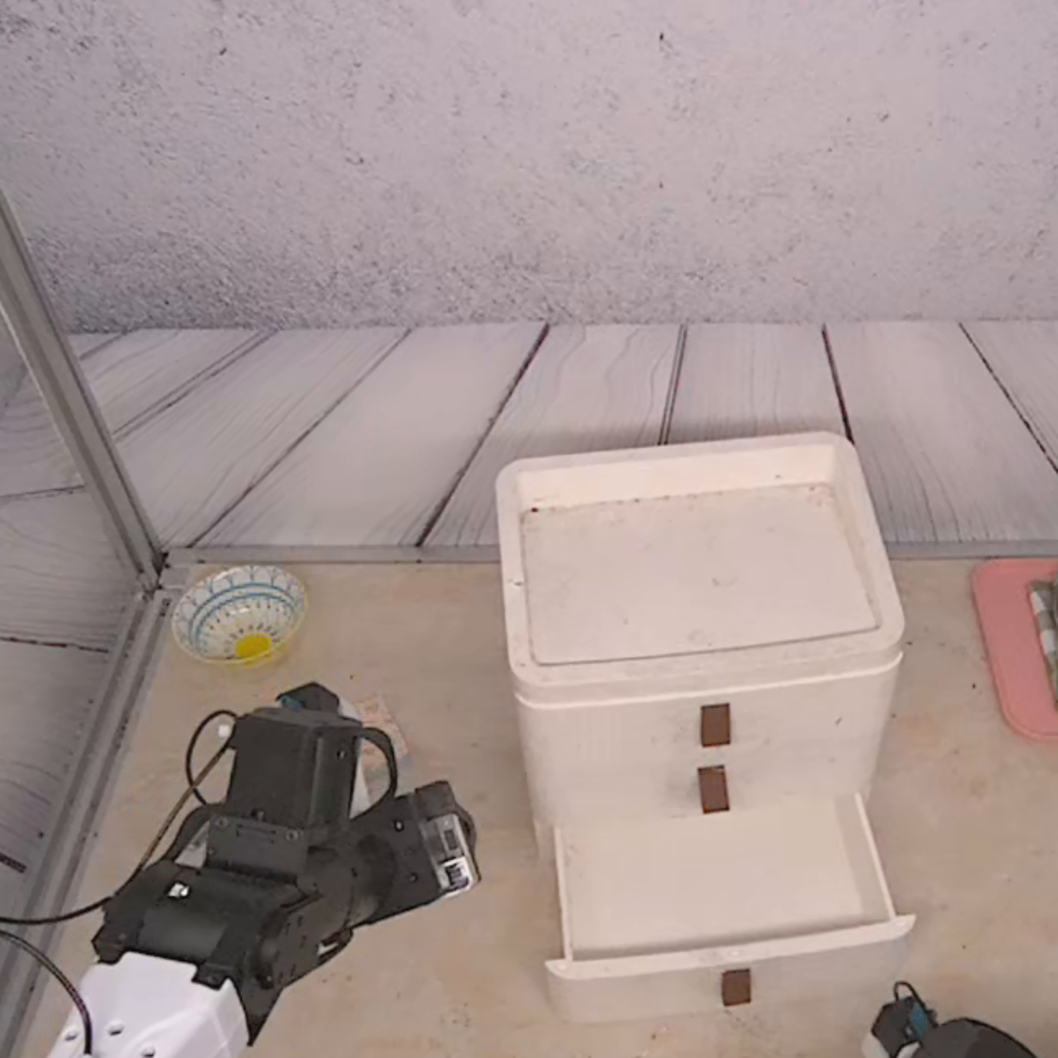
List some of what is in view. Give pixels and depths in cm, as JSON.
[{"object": "pink plastic tray", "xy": [1014, 671], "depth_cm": 113.2}, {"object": "small patterned bowl", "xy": [241, 615], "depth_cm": 117.2}]
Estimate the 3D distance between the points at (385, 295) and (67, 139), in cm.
26.2
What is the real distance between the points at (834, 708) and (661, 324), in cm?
42.2
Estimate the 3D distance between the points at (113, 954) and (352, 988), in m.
0.429
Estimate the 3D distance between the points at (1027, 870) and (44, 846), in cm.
84.2
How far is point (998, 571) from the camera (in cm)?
122.4
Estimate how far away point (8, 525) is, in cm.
104.5
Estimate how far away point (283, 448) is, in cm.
118.6
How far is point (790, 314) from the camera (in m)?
1.078
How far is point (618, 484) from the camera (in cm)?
95.0
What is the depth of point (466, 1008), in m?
0.929
